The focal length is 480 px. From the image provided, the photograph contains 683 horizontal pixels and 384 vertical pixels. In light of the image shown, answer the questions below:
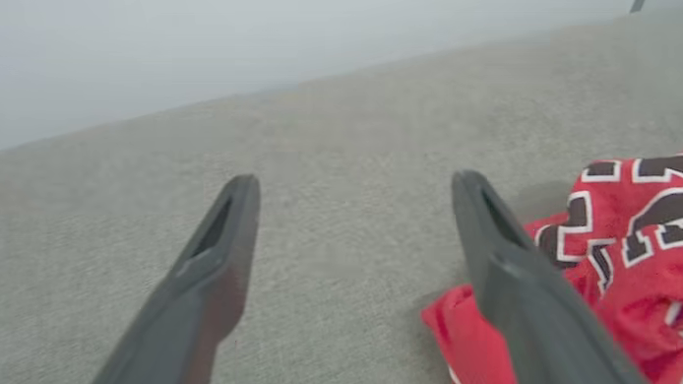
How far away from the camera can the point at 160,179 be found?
0.354m

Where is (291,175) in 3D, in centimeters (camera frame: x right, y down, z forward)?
(-3.5, -1.2, 34.8)

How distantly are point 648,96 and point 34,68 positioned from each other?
566mm

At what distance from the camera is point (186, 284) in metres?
0.078

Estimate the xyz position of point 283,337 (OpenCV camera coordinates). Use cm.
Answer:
(-3.0, 7.6, 27.2)

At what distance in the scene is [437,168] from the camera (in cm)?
34.6

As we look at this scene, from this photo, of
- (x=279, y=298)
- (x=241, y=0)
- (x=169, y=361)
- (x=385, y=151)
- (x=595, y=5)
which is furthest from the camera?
(x=595, y=5)

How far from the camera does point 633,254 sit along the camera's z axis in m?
0.224

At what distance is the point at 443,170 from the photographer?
1.129 ft

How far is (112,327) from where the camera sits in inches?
11.11

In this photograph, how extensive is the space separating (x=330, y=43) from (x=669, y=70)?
0.343 meters

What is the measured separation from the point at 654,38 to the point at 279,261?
0.433 meters

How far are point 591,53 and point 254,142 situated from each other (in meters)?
0.330

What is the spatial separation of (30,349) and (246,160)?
167 mm

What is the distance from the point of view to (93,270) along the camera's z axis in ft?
1.010

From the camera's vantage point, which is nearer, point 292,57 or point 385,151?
point 385,151

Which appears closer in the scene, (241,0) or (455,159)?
(455,159)

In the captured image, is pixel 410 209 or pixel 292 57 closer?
pixel 410 209

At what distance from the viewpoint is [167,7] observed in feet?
1.486

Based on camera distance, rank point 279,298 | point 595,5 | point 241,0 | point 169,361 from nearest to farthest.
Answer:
point 169,361, point 279,298, point 241,0, point 595,5

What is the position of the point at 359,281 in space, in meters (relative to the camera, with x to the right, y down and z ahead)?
(0.011, 0.051, 0.290)

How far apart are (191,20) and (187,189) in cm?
21.2

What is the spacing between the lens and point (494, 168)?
0.344 m
